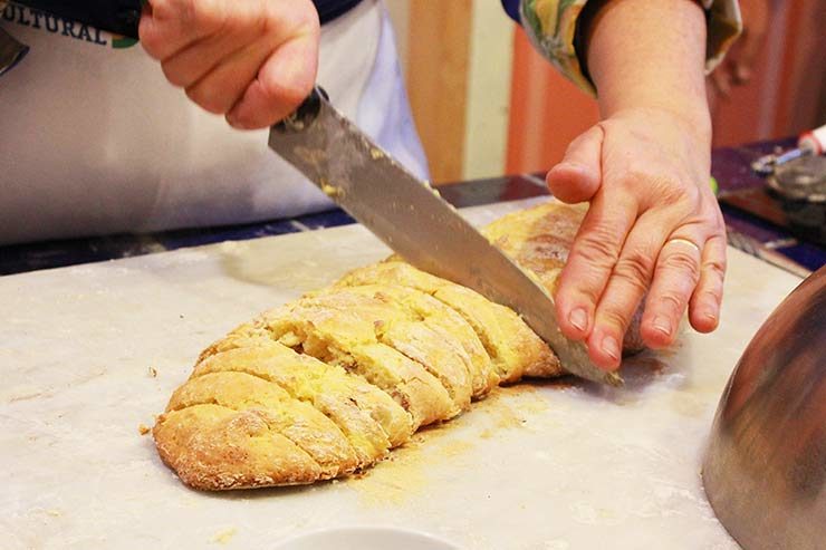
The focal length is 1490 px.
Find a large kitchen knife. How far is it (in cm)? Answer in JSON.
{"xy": [416, 219], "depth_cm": 69.8}
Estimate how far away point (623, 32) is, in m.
0.764
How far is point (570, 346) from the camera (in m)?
0.668
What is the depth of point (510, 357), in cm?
65.6
